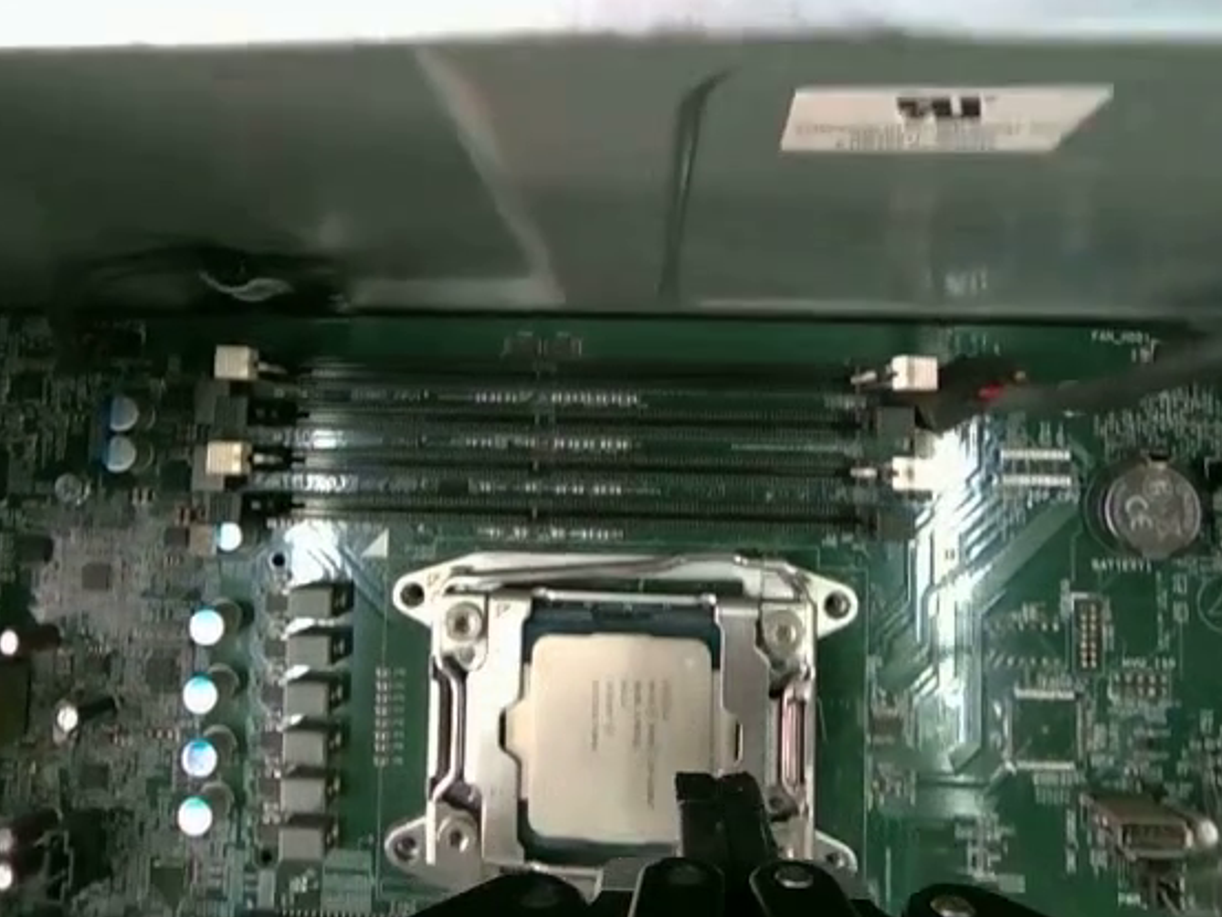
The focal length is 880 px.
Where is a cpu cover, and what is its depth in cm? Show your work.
Position in the image: (473, 721)
Opposite edges: (431, 720), (813, 725)
Span in the image = √((813 − 431)² + (725 − 720)²) = 382 px
Actual span ≈ 8.2 cm
Distance from the camera = focal length × actual span / span in the image = 880 × 8.2 / 382 = 18.9 cm
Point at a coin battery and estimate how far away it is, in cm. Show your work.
Position in the image: (1147, 507)
Opposite edges: (1101, 509), (1203, 509)
Span in the image = 1203 − 1101 = 102 px
Actual span ≈ 2.1 cm
Distance from the camera = focal length × actual span / span in the image = 880 × 2.1 / 102 = 18.1 cm
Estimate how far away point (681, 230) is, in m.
0.14
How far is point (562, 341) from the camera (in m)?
0.20
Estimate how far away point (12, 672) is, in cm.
19.4
